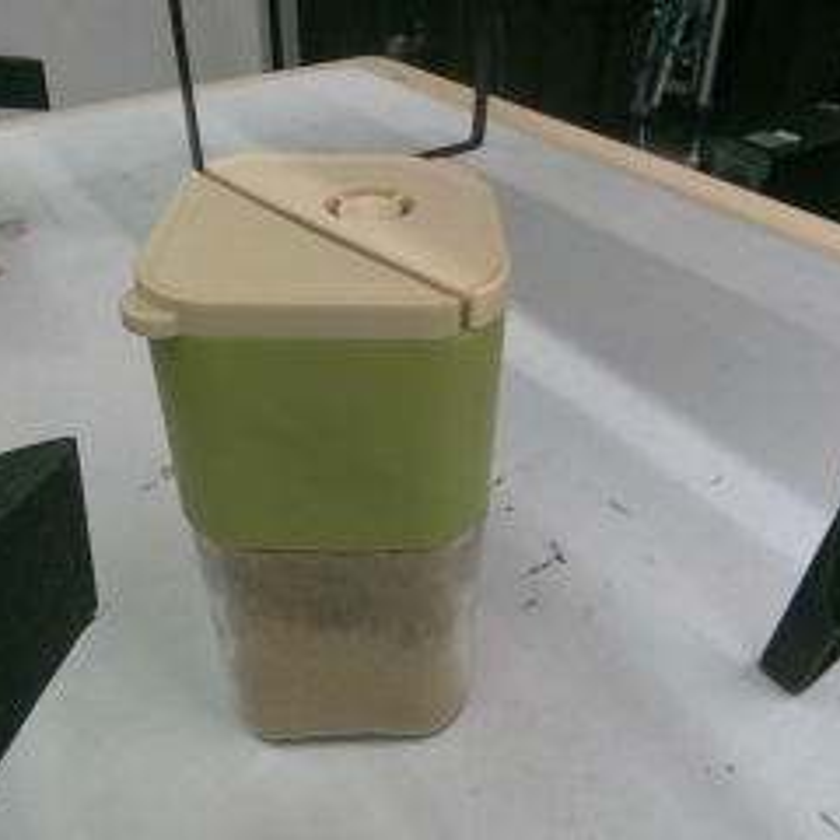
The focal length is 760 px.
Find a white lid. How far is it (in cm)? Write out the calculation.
Location: (302, 246)
Edges: (145, 246), (502, 246)
Apparent size = 502 - 145 = 357 px
Actual size ~ 5.8 cm
Depth = focal length * actual size / apparent size = 760 * 5.8 / 357 = 12.3 cm
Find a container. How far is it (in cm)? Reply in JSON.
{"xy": [313, 306], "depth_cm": 11.1}
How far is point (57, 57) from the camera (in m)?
1.730
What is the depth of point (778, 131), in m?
1.518
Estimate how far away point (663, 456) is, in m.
0.270
